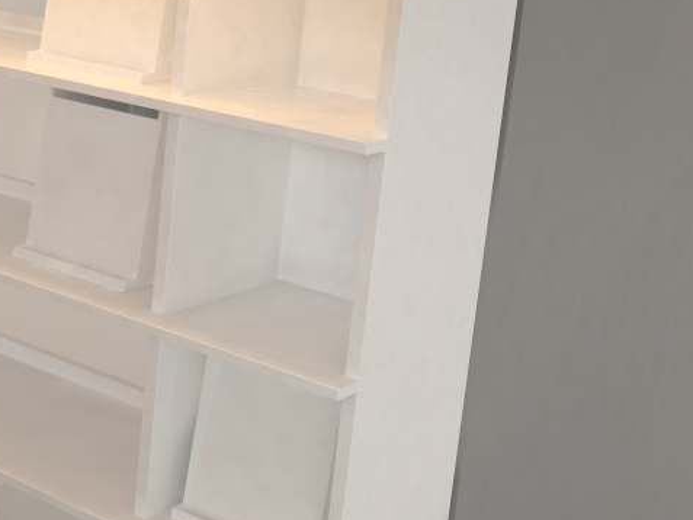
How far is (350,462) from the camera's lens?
5.86 ft

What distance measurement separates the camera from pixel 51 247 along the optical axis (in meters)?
2.10

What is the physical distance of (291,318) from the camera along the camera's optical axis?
6.47 ft

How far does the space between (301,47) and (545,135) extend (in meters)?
0.42

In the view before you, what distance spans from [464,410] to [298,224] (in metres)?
0.40

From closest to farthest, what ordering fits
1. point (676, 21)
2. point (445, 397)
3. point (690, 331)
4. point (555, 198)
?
point (445, 397) < point (555, 198) < point (676, 21) < point (690, 331)

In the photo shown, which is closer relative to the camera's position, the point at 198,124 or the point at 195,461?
the point at 198,124

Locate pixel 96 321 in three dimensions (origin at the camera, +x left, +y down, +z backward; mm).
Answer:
(1013, 253, -5201)

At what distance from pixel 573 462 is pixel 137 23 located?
1.25 meters

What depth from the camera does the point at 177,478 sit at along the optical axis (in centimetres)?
205

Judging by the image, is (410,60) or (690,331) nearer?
(410,60)

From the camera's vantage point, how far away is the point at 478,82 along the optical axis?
1860 millimetres

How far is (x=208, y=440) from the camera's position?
2.00m

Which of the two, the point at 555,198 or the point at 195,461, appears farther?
the point at 555,198

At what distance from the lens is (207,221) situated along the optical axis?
1.96 meters

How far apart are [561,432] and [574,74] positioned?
2.32ft

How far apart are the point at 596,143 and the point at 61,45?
0.95 metres

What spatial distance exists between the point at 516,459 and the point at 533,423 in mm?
77

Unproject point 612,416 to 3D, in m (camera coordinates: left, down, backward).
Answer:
(-0.54, 0.31, -2.74)

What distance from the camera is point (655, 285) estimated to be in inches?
110

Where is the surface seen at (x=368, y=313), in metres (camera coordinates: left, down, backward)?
(-0.03, 0.07, -1.73)

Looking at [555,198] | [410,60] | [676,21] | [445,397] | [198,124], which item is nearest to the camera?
[410,60]

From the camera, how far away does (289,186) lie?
6.98ft
